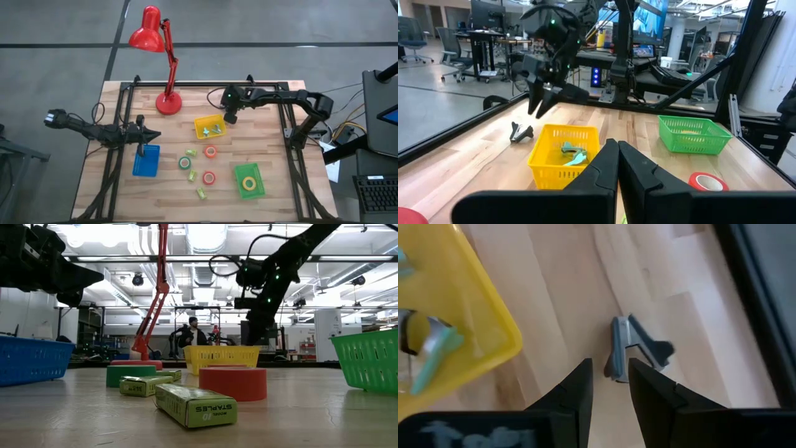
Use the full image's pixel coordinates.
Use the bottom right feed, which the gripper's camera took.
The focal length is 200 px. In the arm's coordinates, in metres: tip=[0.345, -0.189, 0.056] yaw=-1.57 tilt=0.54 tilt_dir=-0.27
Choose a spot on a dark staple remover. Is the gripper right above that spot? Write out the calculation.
Dark staple remover: pixel (620, 342)
Spot straight below the gripper: (595, 368)
Error right in the image: about 0.016 m
Error up in the image: about 0.021 m
Image right, in the arm's axes = (cos(yaw), sin(yaw)) = (cos(-1.57), sin(-1.57)) = (0.001, -1.000)
Image up, in the arm's axes = (-sin(yaw), cos(yaw)) = (1.000, 0.001)
Move = error right * image right + error up * image up = 0.016 * (0.001, -1.000) + 0.021 * (1.000, 0.001) = (0.021, -0.016) m
New position = tip + move = (0.345, -0.189) + (0.021, -0.016) = (0.366, -0.205) m
Length of the move = sqrt(0.021^2 + (-0.016)^2) = 0.026 m
Lined up (within 0.02 m)? 0.026 >= 0.02, so no
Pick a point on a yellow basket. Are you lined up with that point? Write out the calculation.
Yellow basket: pixel (454, 323)
Spot straight below the gripper: (595, 368)
Error right in the image: about -0.109 m
Error up in the image: about 0.033 m
Image right, in the arm's axes = (cos(yaw), sin(yaw)) = (cos(-1.57), sin(-1.57)) = (0.001, -1.000)
Image up, in the arm's axes = (-sin(yaw), cos(yaw)) = (1.000, 0.001)
Move = error right * image right + error up * image up = -0.109 * (0.001, -1.000) + 0.033 * (1.000, 0.001) = (0.033, 0.109) m
New position = tip + move = (0.345, -0.189) + (0.033, 0.109) = (0.378, -0.080) m
Length of the move = sqrt(0.033^2 + 0.109^2) = 0.114 m
Lined up (within 0.02 m)? 0.114 >= 0.02, so no
